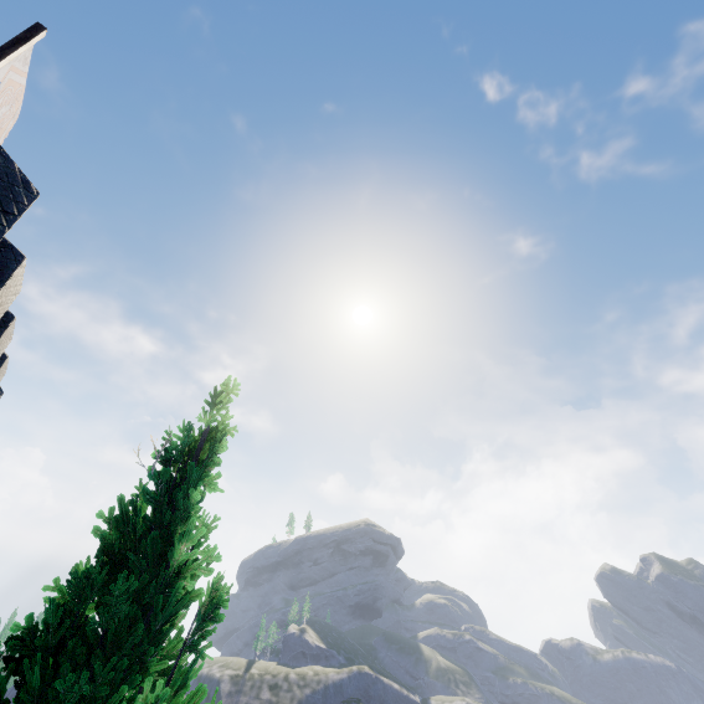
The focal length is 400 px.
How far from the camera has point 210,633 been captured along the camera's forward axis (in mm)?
3254

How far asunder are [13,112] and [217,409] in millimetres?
9752

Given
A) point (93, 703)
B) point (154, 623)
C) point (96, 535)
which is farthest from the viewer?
point (96, 535)

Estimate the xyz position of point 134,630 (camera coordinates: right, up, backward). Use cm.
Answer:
(-152, -190, -276)

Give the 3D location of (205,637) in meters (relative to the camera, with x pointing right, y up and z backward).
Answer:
(-1.20, -2.28, -3.23)

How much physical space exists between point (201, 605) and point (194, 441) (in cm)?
145

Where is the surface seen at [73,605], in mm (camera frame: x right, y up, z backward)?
(-1922, -1722, -2728)

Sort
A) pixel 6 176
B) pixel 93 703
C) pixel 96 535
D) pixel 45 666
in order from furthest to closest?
pixel 6 176 → pixel 96 535 → pixel 45 666 → pixel 93 703

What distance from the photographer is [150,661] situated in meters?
2.70

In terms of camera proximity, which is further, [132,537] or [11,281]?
[11,281]

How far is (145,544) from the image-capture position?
3266 millimetres

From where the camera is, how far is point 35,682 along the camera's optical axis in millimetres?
2395

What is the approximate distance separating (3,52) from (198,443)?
842 centimetres

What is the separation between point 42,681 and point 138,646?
1.99ft

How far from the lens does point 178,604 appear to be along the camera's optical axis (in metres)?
3.19

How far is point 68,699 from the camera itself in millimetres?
2187

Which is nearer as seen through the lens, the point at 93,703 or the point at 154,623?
the point at 93,703

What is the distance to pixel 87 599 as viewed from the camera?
2762mm

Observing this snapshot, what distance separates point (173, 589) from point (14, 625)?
0.97m

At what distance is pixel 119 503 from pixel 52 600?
881 millimetres

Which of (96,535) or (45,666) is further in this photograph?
(96,535)

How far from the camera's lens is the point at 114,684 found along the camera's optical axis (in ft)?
8.11

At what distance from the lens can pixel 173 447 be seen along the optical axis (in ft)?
12.3
